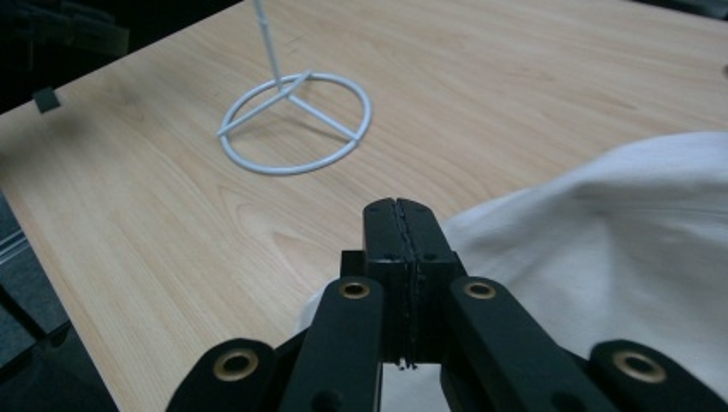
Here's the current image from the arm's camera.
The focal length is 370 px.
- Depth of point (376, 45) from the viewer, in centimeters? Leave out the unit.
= 40.7
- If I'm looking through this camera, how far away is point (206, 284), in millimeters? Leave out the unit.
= 245
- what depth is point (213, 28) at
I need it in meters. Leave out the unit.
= 0.473
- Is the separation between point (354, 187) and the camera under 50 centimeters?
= yes
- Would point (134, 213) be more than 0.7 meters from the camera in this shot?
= no
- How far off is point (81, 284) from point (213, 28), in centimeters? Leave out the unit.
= 35.5
